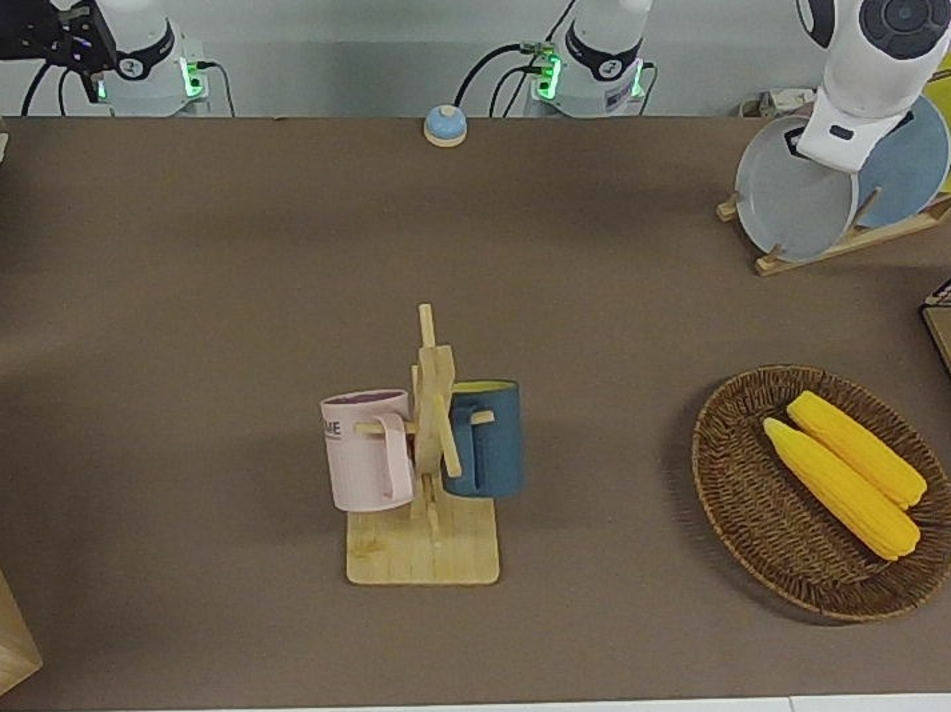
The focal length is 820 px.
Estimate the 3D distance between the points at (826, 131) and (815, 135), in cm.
1.0
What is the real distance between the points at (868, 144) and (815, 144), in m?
0.047
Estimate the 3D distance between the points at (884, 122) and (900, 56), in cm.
12.8
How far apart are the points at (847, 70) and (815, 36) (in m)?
0.061
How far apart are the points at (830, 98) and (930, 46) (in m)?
0.132
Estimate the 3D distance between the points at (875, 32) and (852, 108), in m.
0.121
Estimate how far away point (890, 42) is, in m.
0.697
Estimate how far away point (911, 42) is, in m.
0.691
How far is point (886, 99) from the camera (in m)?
0.762
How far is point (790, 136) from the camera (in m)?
0.954
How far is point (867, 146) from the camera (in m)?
0.818
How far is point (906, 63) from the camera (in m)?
0.703
